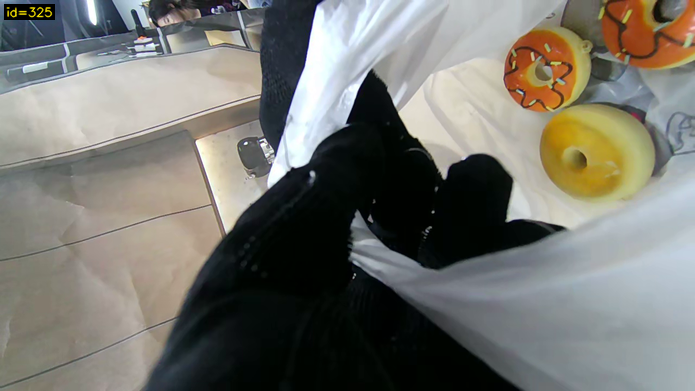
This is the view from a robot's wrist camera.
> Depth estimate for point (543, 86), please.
22.9 centimeters
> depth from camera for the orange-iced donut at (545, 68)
22.4 centimeters
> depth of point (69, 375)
44.5 centimeters
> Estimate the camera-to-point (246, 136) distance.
79.3 centimeters
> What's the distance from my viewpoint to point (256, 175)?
74.9 centimeters
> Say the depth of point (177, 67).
80.0 centimeters
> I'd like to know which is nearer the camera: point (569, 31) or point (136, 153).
point (569, 31)
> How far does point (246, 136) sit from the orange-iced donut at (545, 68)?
70.8 centimeters
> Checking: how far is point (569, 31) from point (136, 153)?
84.3 centimeters
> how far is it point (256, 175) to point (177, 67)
37.9 centimeters
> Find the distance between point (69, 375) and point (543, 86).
71.1 centimeters
